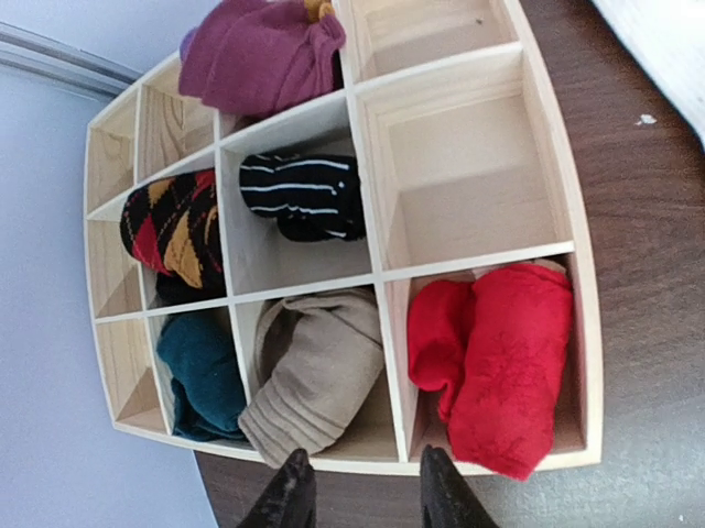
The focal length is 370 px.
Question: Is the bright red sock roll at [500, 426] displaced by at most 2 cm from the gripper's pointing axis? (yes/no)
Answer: No

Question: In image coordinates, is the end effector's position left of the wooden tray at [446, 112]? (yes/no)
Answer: Yes

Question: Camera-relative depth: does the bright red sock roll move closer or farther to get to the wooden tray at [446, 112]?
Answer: farther

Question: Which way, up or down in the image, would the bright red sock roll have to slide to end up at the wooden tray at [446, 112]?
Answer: up

